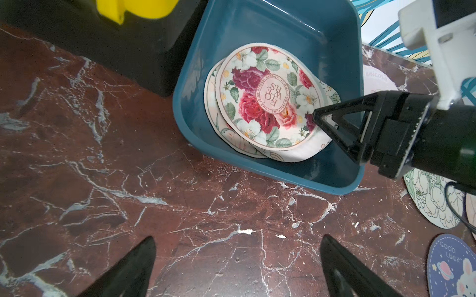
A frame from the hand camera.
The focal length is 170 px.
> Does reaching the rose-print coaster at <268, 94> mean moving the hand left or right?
right
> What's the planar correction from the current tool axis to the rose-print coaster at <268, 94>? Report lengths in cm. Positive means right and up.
(4.9, 4.0)
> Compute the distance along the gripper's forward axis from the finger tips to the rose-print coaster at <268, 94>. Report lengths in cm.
20.8
